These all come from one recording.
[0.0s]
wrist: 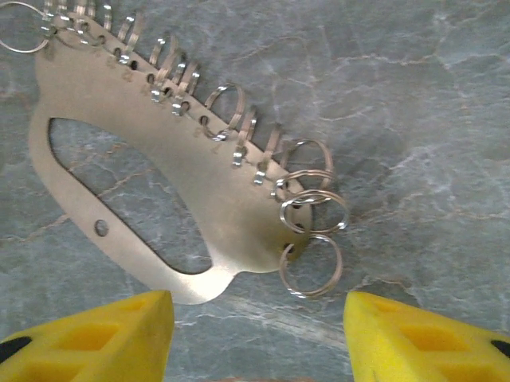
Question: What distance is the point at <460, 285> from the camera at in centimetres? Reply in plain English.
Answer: 10.3 centimeters, roughly.

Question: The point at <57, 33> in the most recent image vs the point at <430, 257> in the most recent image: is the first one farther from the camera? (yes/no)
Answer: yes

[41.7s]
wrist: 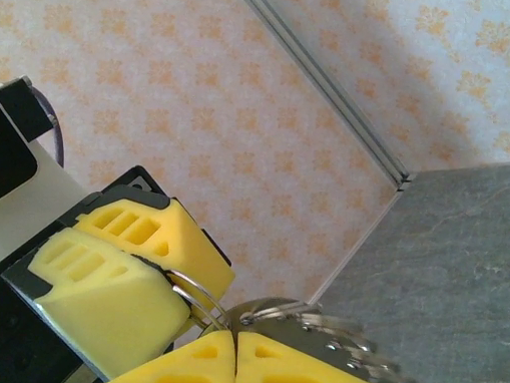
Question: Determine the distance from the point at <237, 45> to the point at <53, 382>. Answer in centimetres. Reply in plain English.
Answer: They're about 77.0 centimeters apart.

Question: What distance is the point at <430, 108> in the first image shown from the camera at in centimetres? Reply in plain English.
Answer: About 10.1 centimeters from the camera.

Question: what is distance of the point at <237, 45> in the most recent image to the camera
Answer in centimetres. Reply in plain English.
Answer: Roughly 81.7 centimeters.

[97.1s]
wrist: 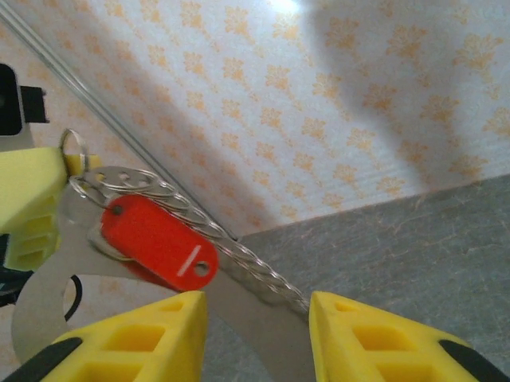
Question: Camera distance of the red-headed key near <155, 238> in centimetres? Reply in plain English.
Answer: That's 11.5 centimeters.

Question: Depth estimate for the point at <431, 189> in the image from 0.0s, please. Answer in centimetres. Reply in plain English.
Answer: Roughly 10.3 centimeters from the viewpoint.

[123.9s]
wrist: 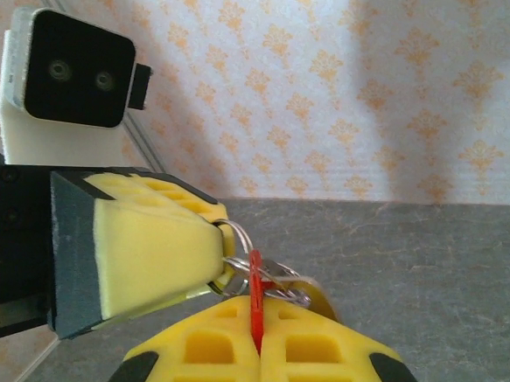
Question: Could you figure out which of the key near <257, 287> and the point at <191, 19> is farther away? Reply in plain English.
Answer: The point at <191, 19>, by depth.

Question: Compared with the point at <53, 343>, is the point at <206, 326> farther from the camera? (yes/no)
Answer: no

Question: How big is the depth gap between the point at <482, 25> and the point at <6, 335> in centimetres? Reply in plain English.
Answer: About 29.0 centimeters.

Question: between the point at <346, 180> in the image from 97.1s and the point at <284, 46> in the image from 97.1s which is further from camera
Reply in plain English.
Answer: That would be the point at <346, 180> in the image from 97.1s.

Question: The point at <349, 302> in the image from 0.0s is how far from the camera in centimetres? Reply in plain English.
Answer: Roughly 8.8 centimeters.

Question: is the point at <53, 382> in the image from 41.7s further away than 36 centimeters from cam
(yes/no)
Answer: no

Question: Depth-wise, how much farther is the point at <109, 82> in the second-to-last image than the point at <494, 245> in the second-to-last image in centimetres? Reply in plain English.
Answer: 35.0 centimeters behind.

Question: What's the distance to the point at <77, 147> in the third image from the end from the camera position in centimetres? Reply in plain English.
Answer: I'd say 70.7 centimeters.

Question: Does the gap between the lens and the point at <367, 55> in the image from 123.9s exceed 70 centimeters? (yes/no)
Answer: no

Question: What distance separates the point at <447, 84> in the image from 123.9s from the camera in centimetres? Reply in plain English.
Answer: Its depth is about 48.7 centimeters.

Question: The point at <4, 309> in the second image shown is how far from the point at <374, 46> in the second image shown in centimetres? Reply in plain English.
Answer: 73.3 centimeters or so.

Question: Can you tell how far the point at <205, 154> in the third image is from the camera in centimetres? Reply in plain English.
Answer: It's 83.1 centimeters away.

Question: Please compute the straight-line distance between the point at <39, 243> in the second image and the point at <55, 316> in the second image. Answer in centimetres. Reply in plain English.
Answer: Roughly 5.6 centimeters.

